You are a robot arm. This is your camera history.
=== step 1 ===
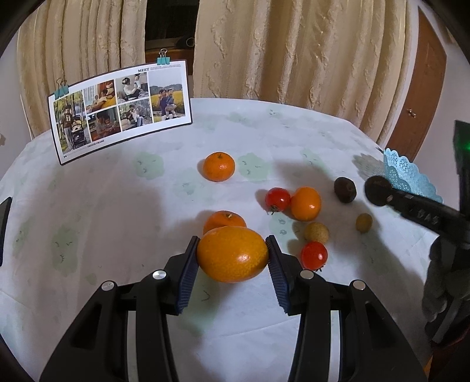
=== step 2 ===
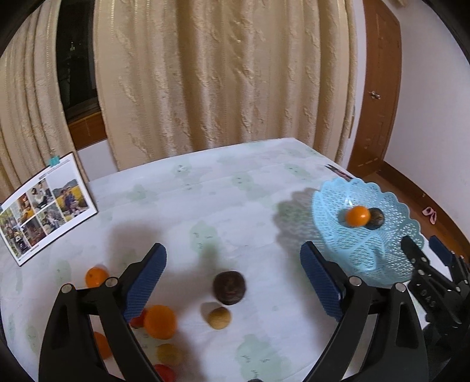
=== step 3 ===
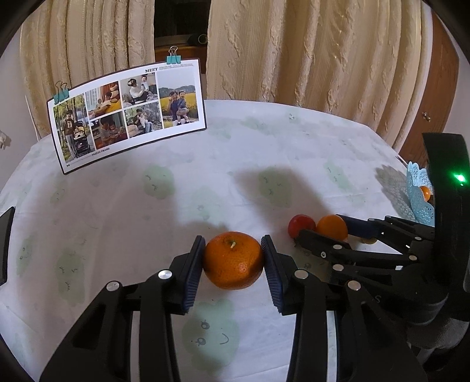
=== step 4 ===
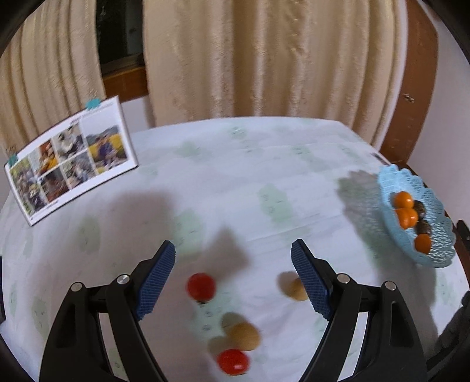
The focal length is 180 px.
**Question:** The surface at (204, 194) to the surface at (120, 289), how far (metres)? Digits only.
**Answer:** 0.201

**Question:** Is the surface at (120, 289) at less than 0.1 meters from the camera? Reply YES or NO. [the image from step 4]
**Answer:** YES

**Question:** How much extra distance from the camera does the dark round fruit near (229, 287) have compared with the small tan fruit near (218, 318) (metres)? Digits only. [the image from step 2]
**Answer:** 0.027

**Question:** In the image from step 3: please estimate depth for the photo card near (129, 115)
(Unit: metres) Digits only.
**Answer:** 0.248

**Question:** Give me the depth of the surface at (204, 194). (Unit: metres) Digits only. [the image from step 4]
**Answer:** 0.257

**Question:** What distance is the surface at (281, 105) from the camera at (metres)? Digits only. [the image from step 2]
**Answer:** 0.711

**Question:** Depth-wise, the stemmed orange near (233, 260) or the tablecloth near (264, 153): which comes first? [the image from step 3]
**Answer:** stemmed orange

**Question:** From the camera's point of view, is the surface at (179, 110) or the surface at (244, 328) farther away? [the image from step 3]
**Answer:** surface at (179, 110)

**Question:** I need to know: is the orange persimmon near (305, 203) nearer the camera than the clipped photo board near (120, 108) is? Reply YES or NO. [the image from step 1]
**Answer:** YES

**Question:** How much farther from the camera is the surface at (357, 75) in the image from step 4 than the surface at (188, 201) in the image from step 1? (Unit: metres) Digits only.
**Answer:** 0.332

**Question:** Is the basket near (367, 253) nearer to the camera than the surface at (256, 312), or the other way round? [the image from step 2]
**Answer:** surface at (256, 312)

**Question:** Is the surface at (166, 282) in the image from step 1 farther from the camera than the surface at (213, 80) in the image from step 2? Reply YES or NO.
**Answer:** NO

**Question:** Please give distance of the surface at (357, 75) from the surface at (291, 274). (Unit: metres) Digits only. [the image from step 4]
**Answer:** 0.877

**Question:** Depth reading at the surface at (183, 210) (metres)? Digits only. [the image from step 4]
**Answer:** 0.236

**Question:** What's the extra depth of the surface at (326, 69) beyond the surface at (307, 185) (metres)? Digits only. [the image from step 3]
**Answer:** 0.274

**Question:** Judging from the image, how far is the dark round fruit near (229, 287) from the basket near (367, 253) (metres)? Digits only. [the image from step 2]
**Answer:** 0.217

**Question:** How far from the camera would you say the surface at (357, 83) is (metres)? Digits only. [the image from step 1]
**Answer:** 0.633

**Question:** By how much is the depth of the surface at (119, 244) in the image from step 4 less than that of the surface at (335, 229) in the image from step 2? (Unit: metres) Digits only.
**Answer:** 0.068

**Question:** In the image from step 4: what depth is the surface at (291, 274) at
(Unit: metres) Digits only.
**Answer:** 0.174

